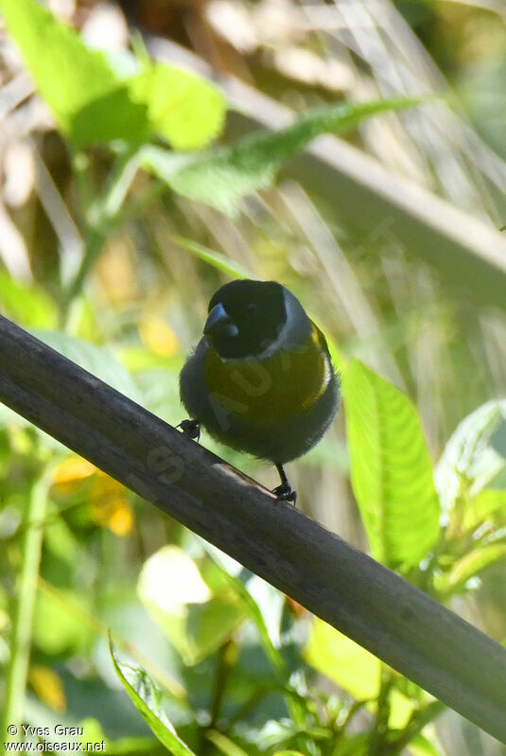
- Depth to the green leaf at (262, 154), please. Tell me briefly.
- Roughly 56.1 cm.
